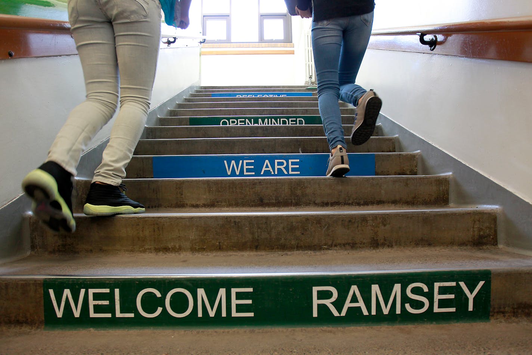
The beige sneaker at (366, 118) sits two hundred nine centimetres from the camera.
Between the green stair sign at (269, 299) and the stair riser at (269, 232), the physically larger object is the stair riser.
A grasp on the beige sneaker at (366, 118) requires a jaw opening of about nine centimetres.
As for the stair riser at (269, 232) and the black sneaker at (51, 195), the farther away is the stair riser.
